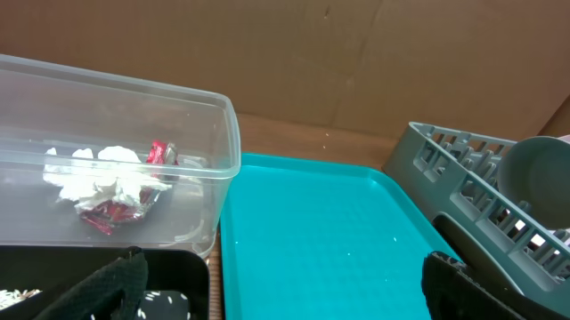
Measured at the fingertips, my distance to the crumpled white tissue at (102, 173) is 18 cm.
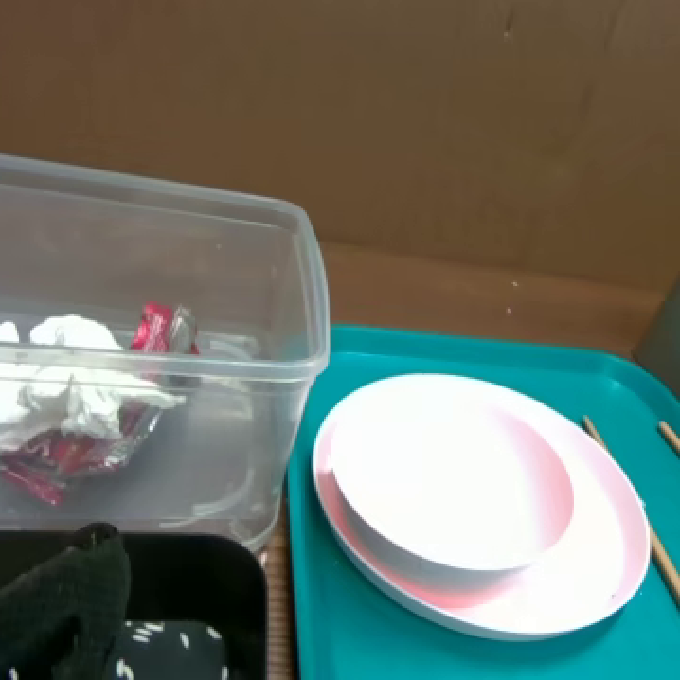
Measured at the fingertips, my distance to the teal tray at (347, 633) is 19 cm.
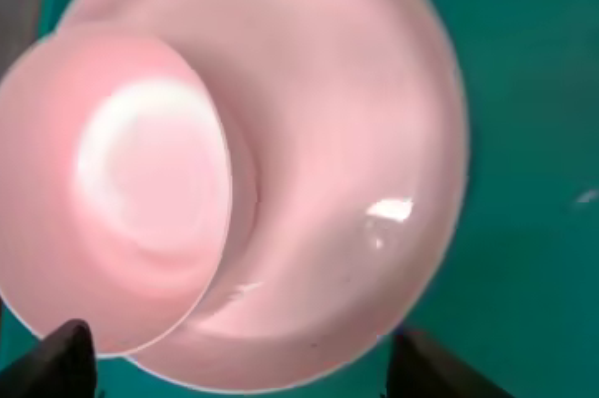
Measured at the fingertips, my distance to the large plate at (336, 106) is 12 cm.
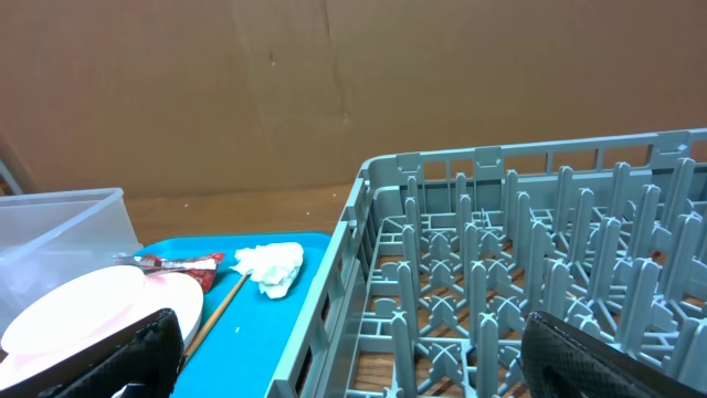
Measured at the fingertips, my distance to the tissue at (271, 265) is 31 cm.
